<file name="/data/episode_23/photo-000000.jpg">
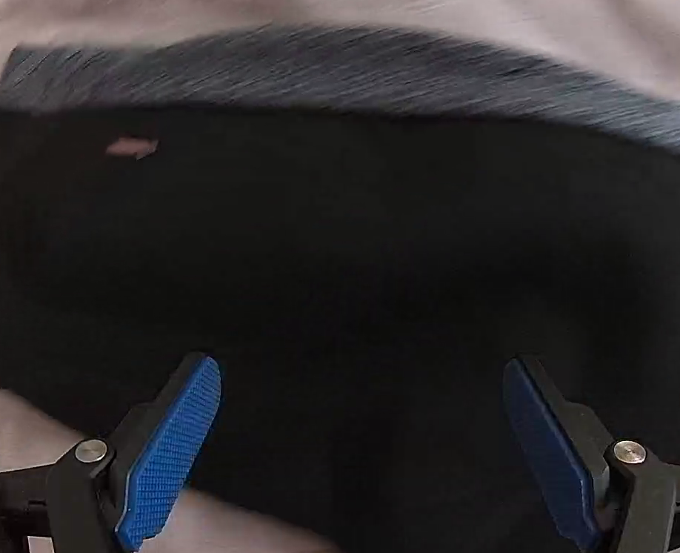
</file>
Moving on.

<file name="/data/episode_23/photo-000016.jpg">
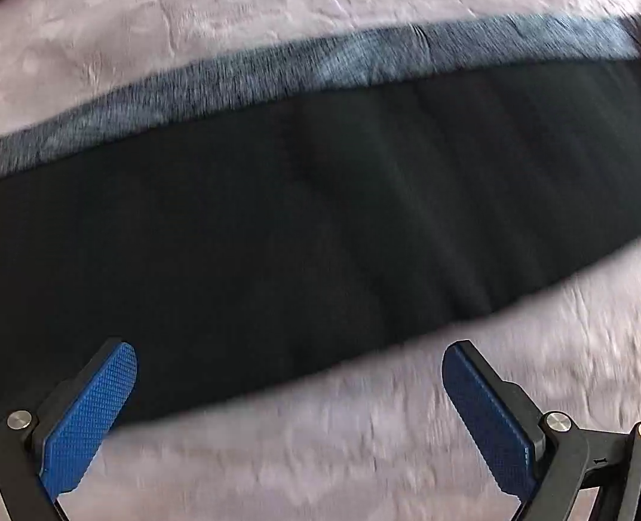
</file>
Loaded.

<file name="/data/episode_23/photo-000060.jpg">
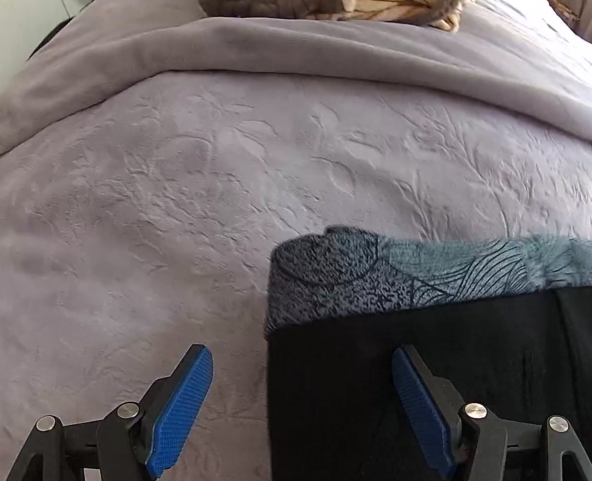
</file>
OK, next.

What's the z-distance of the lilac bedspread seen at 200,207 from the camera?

Around 207 millimeters

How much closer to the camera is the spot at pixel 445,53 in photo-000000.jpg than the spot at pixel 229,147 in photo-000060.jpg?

77 millimeters

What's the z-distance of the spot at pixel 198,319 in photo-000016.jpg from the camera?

Around 161 millimeters

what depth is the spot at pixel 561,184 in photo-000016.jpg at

Around 163 millimeters

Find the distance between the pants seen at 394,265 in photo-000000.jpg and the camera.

Around 151 millimeters

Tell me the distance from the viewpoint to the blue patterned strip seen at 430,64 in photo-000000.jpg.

Around 156 millimeters

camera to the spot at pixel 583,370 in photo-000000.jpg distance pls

Around 129 millimeters

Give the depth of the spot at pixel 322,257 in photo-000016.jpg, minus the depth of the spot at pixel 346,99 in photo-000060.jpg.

-105 millimeters

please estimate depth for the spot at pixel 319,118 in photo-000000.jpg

Around 164 millimeters

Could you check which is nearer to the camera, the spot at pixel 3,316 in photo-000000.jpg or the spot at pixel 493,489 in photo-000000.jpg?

The spot at pixel 493,489 in photo-000000.jpg

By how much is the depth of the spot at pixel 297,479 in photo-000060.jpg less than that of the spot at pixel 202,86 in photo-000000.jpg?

84 millimeters

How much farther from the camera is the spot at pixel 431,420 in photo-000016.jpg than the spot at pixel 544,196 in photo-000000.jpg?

22 millimeters

